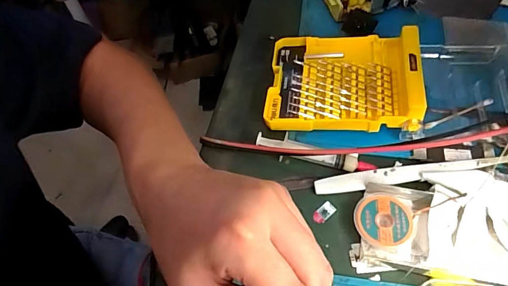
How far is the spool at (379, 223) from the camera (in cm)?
29.0
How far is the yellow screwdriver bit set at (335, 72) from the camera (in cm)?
34.4
